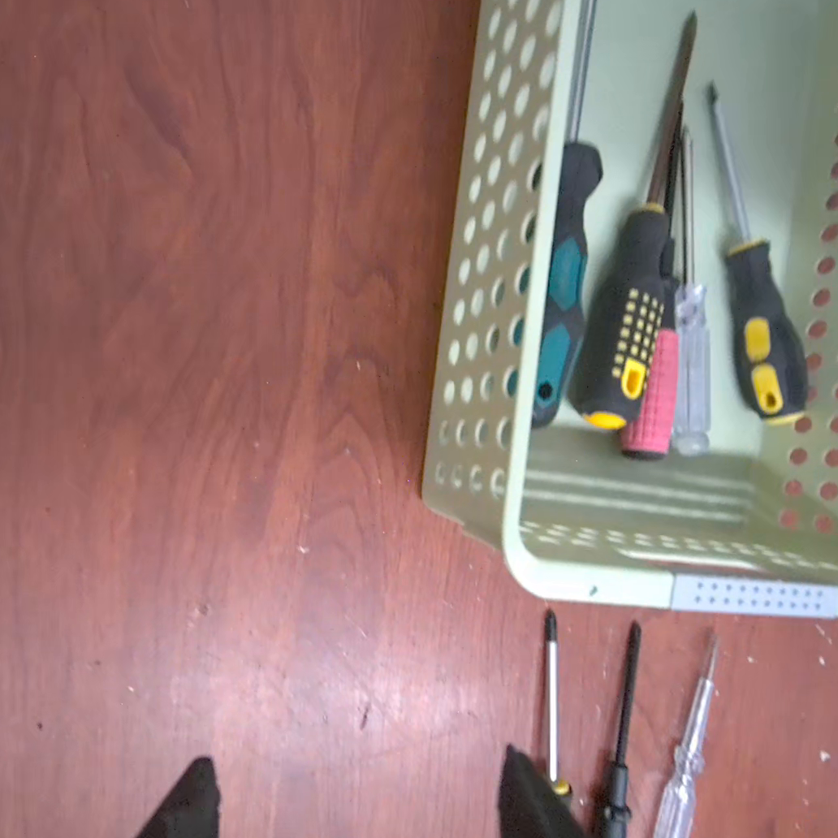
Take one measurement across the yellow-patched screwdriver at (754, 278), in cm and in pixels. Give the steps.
Real size ≈ 13.4 cm
Opposite edges: (729, 141), (781, 423)
Size in the image = √((781 − 729)² + (423 − 141)²) = 287 px
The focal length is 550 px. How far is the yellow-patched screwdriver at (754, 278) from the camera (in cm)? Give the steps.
Depth = focal length × real size ÷ size in the image = 550 × 13.4 ÷ 287 = 25.7 cm
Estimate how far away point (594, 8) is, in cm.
24.6
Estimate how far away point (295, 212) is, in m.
0.217
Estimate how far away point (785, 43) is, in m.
0.283
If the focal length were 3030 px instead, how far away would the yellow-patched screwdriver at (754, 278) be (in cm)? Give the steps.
Depth = focal length × real size ÷ size in the image = 3030 × 13.4 ÷ 287 = 141.5 cm
